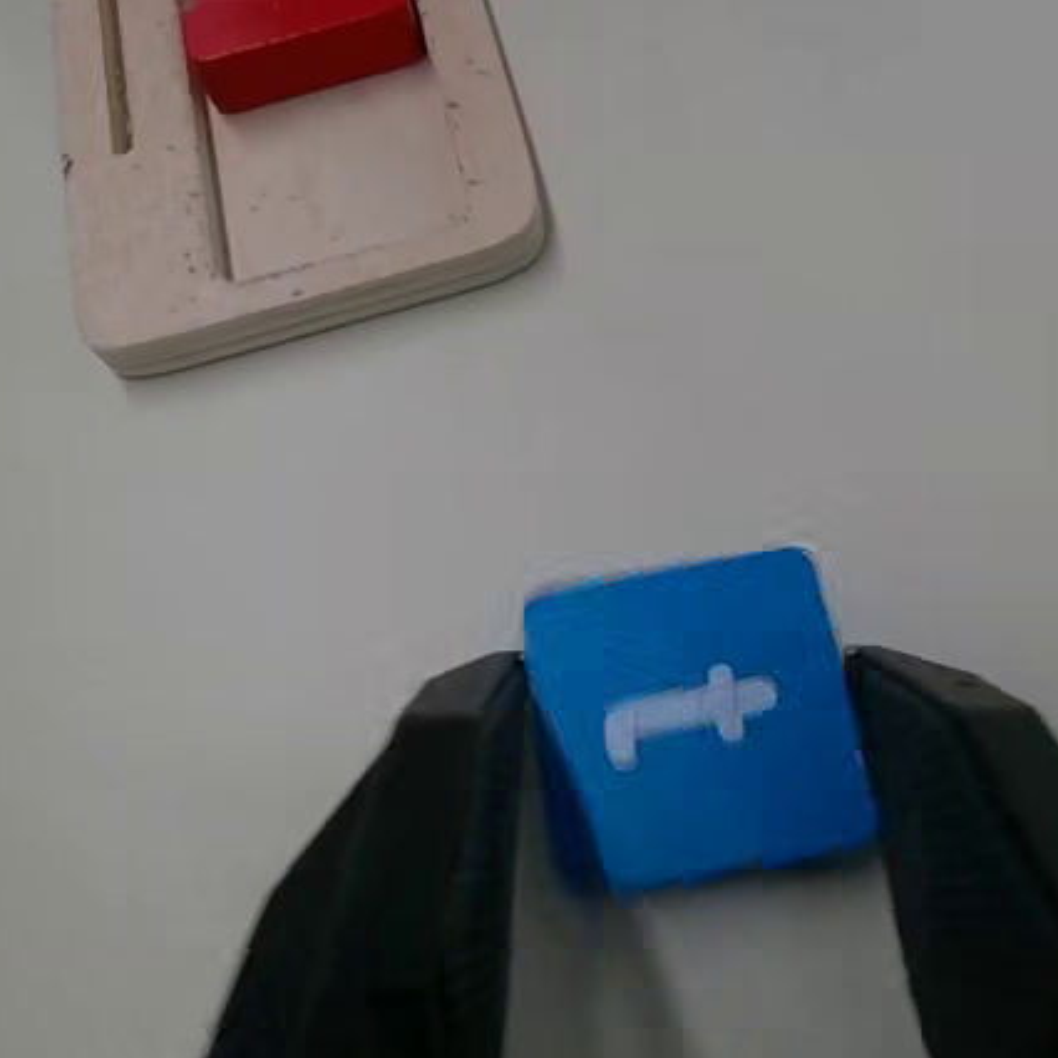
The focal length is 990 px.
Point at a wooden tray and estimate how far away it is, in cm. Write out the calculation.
Pixel: (224, 232)
Edge pixels: (67, 188), (527, 148)
Apparent span = √((527 - 67)² + (188 - 148)²) = 462 px
Actual span ≈ 6.7 cm
Distance from the camera = focal length × actual span / apparent span = 990 × 6.7 / 462 = 14.4 cm
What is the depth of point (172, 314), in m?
0.132
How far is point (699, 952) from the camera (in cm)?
10.2
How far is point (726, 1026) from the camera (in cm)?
10.1
